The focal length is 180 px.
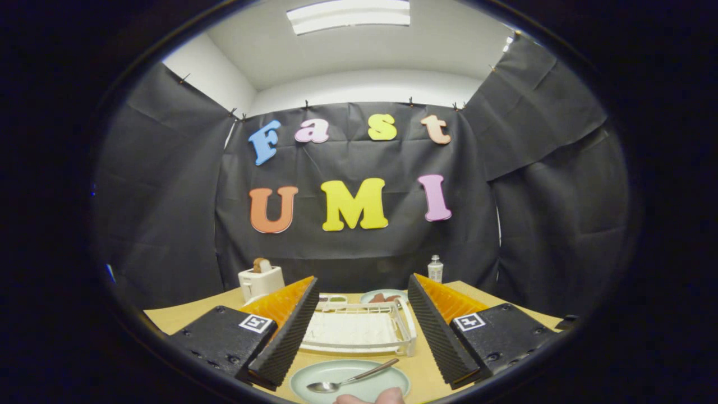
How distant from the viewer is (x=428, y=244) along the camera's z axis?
3.036ft

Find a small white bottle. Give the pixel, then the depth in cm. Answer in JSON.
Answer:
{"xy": [435, 269], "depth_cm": 60.4}

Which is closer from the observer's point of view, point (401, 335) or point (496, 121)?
point (401, 335)

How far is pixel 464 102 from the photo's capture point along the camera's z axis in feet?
3.702

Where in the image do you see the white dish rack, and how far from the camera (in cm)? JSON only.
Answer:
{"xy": [359, 330], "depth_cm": 38.4}

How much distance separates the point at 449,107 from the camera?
1.146 meters

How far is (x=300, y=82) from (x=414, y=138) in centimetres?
139.1

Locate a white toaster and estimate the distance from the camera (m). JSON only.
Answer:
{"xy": [260, 280], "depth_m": 0.511}

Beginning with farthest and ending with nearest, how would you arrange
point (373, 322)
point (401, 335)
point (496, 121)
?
point (496, 121) → point (373, 322) → point (401, 335)

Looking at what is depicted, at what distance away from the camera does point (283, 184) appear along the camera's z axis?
3.175ft

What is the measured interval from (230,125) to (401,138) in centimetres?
124.7

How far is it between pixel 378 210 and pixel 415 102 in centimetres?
103.9

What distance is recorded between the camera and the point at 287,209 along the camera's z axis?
940 millimetres

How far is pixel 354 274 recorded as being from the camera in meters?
0.879

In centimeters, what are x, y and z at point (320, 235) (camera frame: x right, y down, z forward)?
(-23.0, 17.6, 92.4)

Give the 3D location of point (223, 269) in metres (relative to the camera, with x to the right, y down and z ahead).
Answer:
(-0.881, 0.455, 0.795)

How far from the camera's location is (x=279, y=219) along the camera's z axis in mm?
925

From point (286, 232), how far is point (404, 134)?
1002mm

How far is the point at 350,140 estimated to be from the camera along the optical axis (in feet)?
3.463

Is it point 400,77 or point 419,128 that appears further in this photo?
point 400,77

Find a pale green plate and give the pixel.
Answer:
(382, 379)
